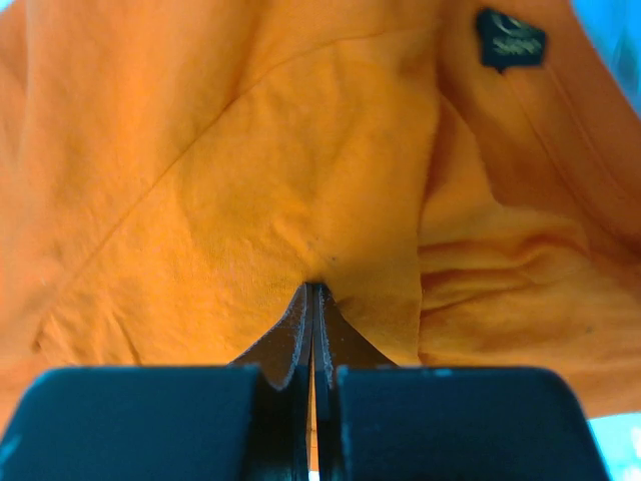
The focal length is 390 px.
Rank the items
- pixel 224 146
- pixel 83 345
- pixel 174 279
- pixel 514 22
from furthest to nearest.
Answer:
pixel 83 345 > pixel 174 279 > pixel 224 146 > pixel 514 22

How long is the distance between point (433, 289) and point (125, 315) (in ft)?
0.428

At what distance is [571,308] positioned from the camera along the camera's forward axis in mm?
130

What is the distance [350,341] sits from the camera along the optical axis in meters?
0.092

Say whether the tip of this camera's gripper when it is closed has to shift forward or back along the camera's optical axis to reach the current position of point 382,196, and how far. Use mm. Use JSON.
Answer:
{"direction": "back", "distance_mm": 23}

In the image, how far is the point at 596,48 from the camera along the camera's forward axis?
0.345ft

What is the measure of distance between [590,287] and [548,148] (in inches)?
1.90

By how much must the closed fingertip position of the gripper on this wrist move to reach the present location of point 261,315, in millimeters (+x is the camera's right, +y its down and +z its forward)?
(-20, 7, 0)

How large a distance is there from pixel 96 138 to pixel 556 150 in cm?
16.3

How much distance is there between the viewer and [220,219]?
5.66 inches

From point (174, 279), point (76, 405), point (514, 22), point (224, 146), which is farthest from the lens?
point (174, 279)

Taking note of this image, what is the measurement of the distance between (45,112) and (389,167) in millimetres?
132

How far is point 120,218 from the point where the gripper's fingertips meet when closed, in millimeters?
84

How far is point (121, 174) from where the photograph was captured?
0.151 m

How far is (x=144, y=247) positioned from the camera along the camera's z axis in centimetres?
15.7

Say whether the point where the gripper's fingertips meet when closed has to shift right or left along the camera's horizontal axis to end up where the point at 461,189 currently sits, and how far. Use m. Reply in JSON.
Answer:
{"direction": "right", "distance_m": 0.046}

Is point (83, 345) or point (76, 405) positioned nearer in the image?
point (76, 405)

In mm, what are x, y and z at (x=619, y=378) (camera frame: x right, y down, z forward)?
(103, 47, 133)

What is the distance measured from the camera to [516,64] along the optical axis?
0.367 feet

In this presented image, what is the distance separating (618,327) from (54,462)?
156mm

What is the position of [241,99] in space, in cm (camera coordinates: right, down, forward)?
(-2.6, -4.8, 13.2)

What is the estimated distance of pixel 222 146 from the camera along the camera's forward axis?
13.7 cm

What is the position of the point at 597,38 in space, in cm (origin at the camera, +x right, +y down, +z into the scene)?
(7.5, -5.5, 10.4)

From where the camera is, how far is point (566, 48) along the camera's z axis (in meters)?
0.107

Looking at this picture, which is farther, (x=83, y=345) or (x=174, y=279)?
(x=83, y=345)

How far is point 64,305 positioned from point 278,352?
0.465 ft
